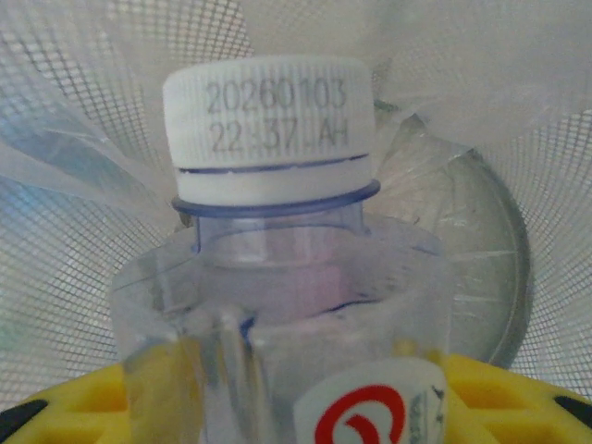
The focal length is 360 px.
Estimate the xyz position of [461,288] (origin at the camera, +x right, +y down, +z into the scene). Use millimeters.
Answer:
(102, 39, 219)

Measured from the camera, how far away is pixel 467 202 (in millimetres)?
211

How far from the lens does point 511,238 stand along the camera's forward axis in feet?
0.687

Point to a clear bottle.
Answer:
(277, 277)

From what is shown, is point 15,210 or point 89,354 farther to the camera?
point 89,354

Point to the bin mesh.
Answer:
[553, 165]

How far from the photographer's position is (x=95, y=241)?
21.9 cm

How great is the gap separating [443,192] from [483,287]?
6.2 centimetres

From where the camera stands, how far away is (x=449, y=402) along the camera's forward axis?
0.062 metres

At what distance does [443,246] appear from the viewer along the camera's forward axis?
21.3 cm

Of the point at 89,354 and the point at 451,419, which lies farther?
the point at 89,354

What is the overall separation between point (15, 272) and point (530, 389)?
24.0 centimetres

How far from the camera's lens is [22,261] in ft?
0.661

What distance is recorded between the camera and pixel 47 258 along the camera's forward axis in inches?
8.15

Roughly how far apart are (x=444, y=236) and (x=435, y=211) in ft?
0.052

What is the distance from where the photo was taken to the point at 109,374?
0.073 m

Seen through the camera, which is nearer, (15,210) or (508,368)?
(15,210)

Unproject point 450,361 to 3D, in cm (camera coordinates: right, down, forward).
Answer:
(3.4, 3.0, 7.8)

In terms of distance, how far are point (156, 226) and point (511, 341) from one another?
0.228 m
